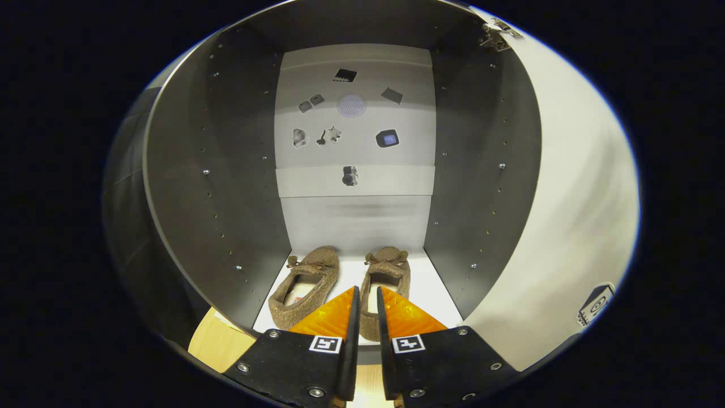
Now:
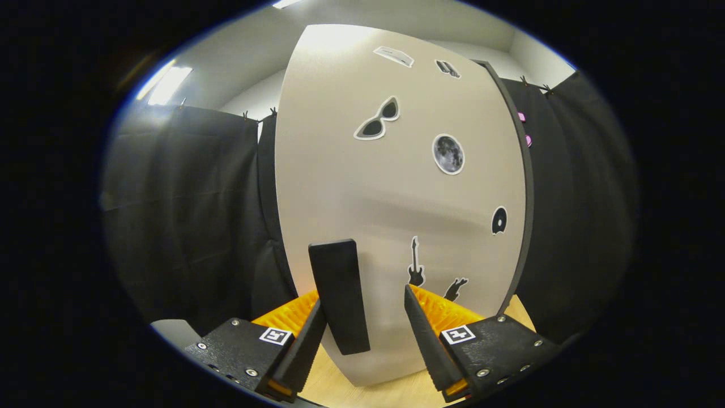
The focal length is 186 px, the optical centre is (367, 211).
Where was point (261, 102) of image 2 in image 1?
out of view
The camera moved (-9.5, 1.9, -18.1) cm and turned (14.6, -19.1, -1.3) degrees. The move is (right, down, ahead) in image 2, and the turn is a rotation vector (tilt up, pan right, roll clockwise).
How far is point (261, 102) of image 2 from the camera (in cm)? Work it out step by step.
Match in image 1: out of view, so can't triangulate
Depth by eye ≈ 109.3 cm
